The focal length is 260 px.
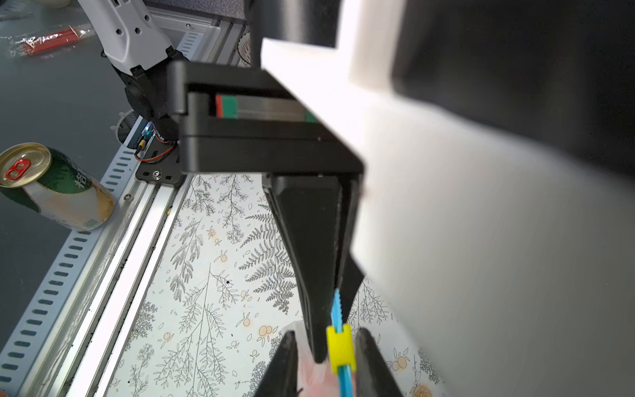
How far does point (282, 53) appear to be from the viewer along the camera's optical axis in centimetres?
6.3

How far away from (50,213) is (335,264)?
39.4 centimetres

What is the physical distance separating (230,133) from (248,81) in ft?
0.047

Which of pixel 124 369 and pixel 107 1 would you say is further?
pixel 124 369

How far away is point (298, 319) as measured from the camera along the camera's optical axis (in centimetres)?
35.7

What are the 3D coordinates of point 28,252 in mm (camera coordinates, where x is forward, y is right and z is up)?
(363, -386, -67)

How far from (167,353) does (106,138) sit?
1.121ft

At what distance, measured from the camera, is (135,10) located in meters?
0.283

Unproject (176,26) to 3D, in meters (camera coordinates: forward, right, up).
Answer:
(0.591, -0.313, 0.359)

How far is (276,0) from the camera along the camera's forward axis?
0.289ft

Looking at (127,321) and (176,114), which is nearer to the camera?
(176,114)

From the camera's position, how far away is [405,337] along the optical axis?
36.0 centimetres

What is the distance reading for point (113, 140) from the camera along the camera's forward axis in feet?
1.477

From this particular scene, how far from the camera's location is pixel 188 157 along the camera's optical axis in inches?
2.80

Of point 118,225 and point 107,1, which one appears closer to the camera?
point 107,1

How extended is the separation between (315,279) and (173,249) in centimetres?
35.6

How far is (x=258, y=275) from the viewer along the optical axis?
0.378m

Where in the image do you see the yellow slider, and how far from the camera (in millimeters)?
(340, 348), 94 millimeters
